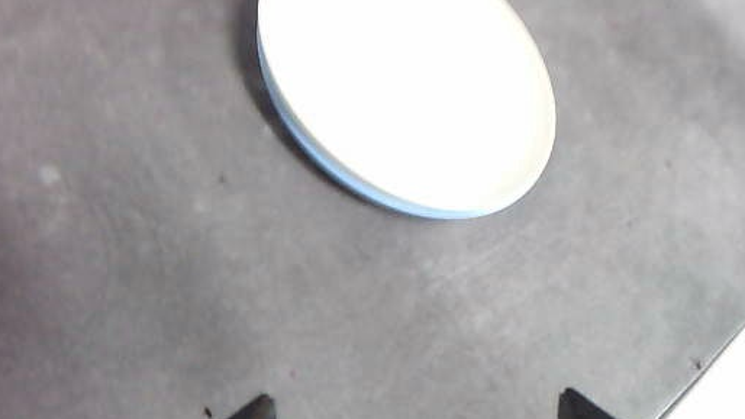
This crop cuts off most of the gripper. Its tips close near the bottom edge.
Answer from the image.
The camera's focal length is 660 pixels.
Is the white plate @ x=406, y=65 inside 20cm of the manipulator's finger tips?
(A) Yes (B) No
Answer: B
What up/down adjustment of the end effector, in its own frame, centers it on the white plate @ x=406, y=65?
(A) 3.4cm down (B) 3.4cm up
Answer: B
